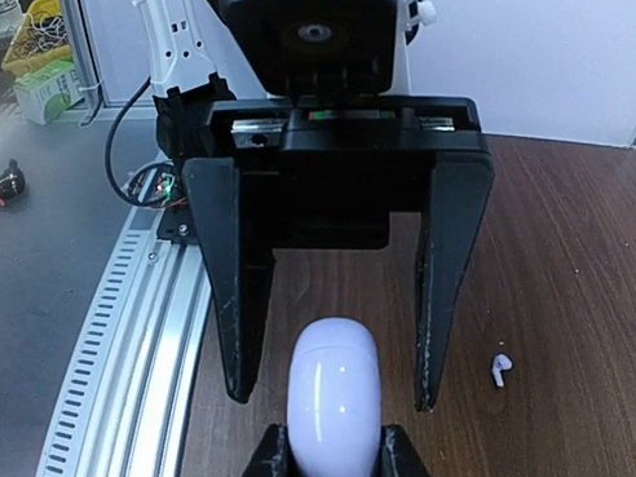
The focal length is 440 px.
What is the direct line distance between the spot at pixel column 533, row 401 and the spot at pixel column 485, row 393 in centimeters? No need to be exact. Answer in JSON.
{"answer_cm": 5}
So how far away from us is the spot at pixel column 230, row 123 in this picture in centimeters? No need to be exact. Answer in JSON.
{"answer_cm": 16}
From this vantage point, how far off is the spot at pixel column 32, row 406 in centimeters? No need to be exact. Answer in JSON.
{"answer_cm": 33}
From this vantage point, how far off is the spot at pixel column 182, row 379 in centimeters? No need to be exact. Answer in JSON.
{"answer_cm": 37}
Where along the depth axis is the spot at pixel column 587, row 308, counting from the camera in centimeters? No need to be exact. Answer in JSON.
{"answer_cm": 42}
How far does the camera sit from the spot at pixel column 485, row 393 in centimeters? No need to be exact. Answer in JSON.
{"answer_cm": 36}
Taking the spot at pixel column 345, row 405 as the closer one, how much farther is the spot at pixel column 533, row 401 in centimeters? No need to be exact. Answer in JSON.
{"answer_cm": 27}
